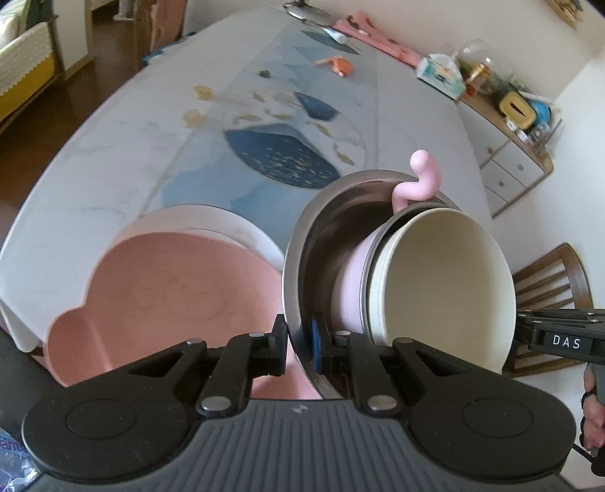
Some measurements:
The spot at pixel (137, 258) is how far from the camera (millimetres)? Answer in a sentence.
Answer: The camera is separated from the spot at pixel (137, 258) by 238 mm.
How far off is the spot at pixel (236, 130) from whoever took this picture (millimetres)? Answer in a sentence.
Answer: The camera is separated from the spot at pixel (236, 130) by 402 mm.
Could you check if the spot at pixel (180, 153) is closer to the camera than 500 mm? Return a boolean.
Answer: true
